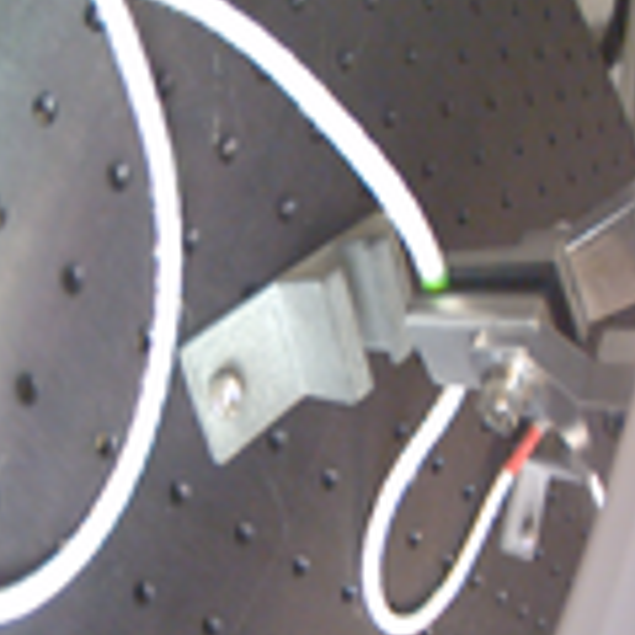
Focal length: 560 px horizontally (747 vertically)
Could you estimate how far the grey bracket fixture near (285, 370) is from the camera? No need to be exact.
~17 cm

